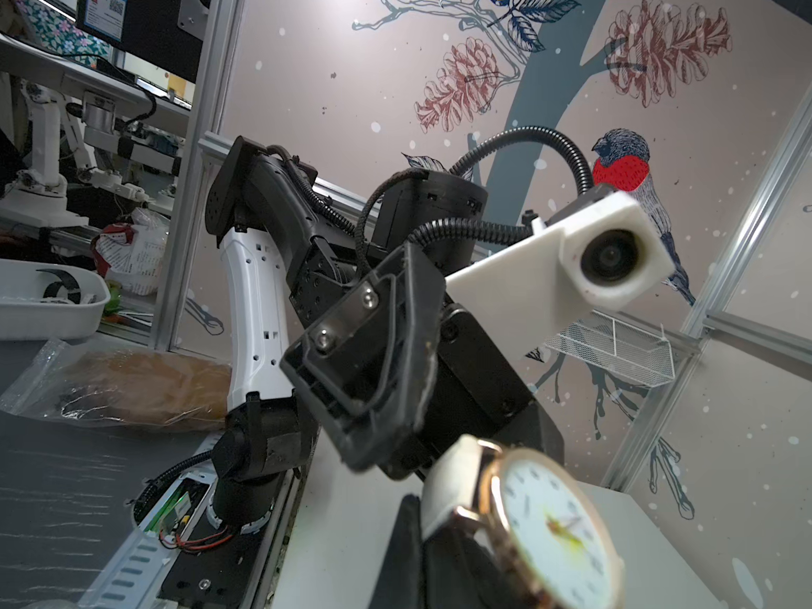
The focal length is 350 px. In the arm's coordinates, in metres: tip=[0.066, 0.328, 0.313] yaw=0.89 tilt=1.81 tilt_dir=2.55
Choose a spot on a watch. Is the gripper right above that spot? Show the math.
Watch: pixel (501, 490)
Where the gripper would land: (425, 512)
Gap right in the image: about 0.008 m
Gap up in the image: about -0.015 m (measured in the arm's xy plane; from this camera angle, the point appears above the landing spot)
Image right, in the arm's axes = (cos(yaw), sin(yaw)) = (cos(0.89), sin(0.89)) = (0.629, 0.777)
Image up, in the arm's axes = (-sin(yaw), cos(yaw)) = (-0.777, 0.629)
Move = gap right * image right + gap up * image up = 0.008 * (0.629, 0.777) + (-0.015) * (-0.777, 0.629) = (0.017, -0.003) m
Goal = tip + move = (0.066, 0.328) + (0.017, -0.003) = (0.083, 0.325) m
Length of the move = sqrt(0.017^2 + (-0.003)^2) = 0.017 m
Lined up (within 0.02 m)? 0.017 < 0.02, so yes
